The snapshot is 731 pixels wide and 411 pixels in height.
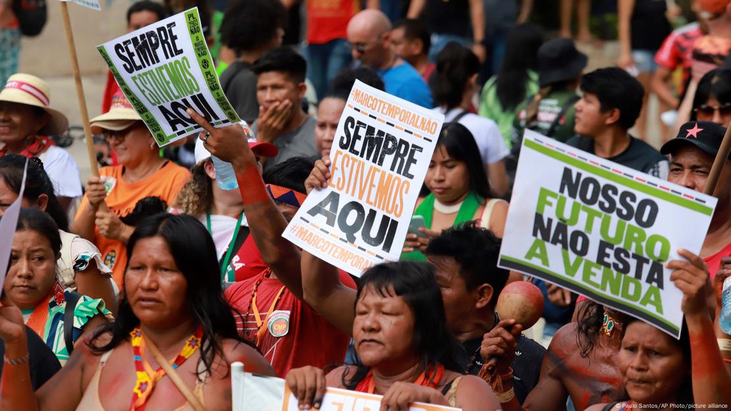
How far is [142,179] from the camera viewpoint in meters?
13.2

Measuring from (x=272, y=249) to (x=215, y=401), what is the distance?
5.55 ft

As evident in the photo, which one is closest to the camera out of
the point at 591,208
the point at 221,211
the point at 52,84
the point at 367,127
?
the point at 591,208

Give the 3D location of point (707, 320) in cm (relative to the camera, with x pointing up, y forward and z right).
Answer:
(-35, 666, 104)

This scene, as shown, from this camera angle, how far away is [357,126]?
29.2ft

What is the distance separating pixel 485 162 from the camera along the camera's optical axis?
15.1 meters

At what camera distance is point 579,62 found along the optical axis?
667 inches

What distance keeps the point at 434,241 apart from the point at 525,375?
771 millimetres

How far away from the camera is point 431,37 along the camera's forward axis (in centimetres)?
2166

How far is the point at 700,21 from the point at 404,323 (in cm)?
1018

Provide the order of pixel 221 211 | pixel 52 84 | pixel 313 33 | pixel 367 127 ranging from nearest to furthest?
pixel 367 127, pixel 221 211, pixel 313 33, pixel 52 84

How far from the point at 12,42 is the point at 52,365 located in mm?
12441

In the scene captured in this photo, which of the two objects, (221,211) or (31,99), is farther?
(31,99)

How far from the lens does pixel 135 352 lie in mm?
7723

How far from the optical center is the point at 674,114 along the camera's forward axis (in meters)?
16.9

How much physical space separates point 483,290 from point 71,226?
4.26 meters

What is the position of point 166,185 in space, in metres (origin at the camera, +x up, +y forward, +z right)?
(0.12, 13.09, -1.19)

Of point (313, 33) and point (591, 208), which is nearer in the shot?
point (591, 208)

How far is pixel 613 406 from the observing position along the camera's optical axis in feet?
24.2

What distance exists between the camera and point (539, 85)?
16.9 m

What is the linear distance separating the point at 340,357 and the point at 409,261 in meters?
1.96

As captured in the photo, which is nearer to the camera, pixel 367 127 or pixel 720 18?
pixel 367 127

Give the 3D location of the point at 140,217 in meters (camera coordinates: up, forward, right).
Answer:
(-0.07, 12.65, -1.30)
